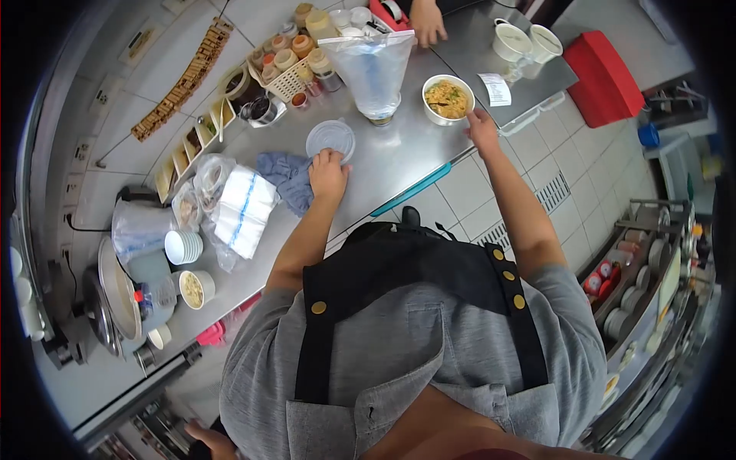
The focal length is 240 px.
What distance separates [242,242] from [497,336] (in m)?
0.707

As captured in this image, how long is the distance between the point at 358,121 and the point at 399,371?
0.680 meters

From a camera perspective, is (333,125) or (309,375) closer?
(309,375)

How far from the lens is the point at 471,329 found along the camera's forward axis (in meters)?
0.179

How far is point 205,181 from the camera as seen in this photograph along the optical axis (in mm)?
563

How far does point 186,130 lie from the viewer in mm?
543

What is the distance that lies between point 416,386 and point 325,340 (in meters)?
0.089

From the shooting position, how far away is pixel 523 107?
571 mm

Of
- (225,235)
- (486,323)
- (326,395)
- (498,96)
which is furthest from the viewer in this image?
(225,235)

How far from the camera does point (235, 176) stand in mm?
590

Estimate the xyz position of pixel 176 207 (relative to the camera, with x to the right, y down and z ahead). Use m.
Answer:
(-0.705, -0.080, 0.626)

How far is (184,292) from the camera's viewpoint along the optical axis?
615 millimetres

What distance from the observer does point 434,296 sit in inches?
8.59

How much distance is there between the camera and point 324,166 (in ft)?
1.761

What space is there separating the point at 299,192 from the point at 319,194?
102 millimetres

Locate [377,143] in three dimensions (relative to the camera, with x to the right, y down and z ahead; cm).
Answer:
(1.4, -25.3, 65.7)

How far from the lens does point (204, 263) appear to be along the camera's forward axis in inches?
26.58

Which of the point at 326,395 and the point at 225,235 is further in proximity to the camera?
the point at 225,235

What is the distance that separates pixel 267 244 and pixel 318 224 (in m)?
0.293

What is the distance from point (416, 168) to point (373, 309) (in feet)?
1.639

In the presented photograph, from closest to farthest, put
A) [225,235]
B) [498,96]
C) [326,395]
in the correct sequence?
[326,395] < [498,96] < [225,235]

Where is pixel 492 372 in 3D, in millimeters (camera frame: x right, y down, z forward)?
(92, 109, 140)
